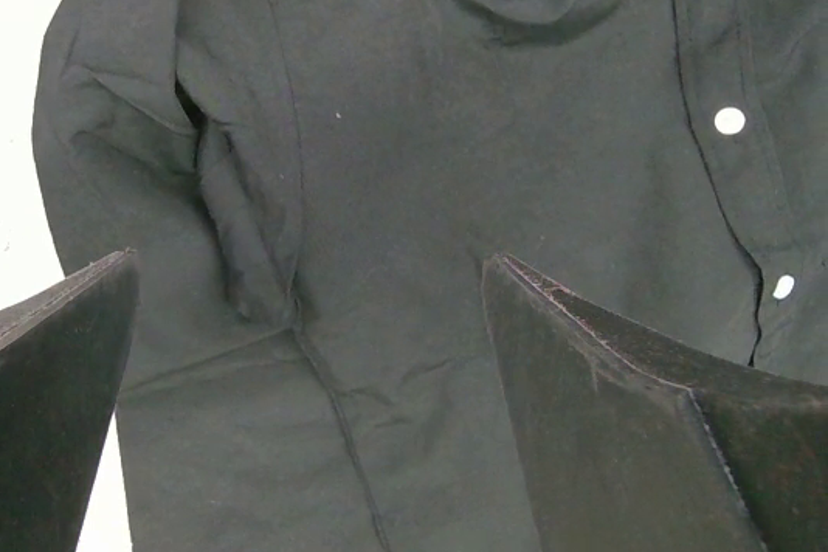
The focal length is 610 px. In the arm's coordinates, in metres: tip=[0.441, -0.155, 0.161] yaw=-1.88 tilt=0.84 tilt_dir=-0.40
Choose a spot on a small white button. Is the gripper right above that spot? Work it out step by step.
Small white button: at (729, 121)
Where the gripper would land: (294, 223)
Offset right in the image: about 0.210 m
Offset up in the image: about 0.047 m
Image right, in the arm's axes = (cos(yaw), sin(yaw)) = (cos(-1.88), sin(-1.88)) = (-0.304, -0.953)
Image up, in the arm's axes = (-sin(yaw), cos(yaw)) = (0.953, -0.304)
Move = offset right * image right + offset up * image up = 0.210 * (-0.304, -0.953) + 0.047 * (0.953, -0.304) = (-0.019, -0.214) m
New position = tip + move = (0.441, -0.155) + (-0.019, -0.214) = (0.422, -0.369) m
Distance to move = sqrt((-0.019)^2 + (-0.214)^2) = 0.215 m
Lined up (within 0.02 m)? 0.215 >= 0.02, so no
